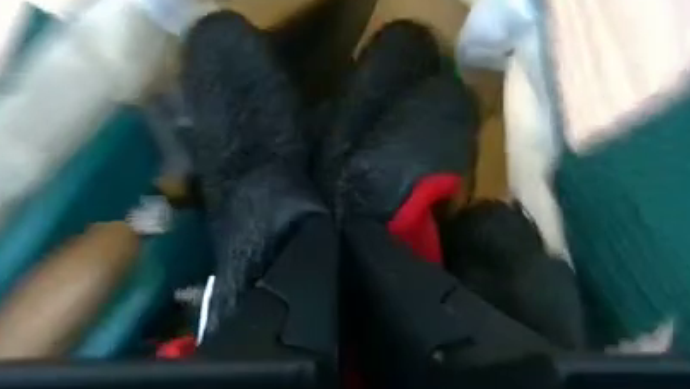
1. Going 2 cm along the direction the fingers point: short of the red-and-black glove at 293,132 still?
no
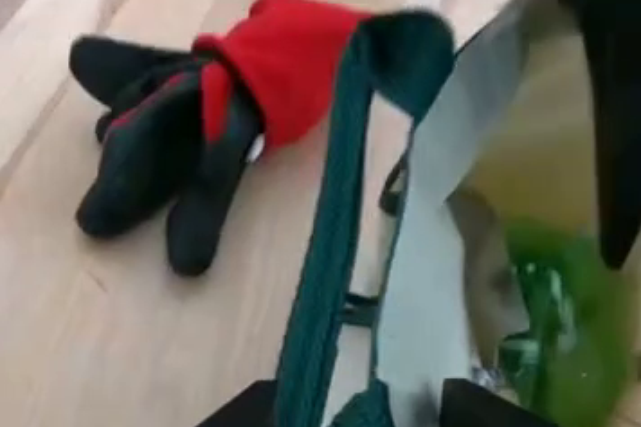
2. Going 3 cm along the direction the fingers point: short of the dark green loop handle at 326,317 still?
no
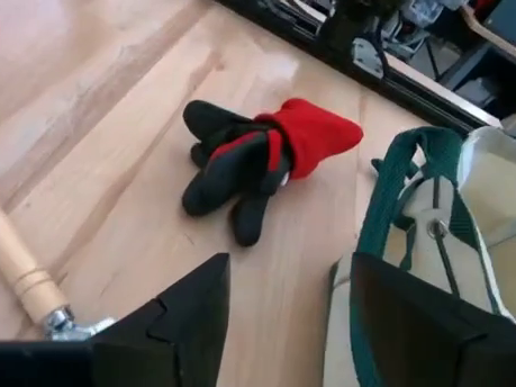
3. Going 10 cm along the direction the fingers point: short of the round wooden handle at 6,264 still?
no
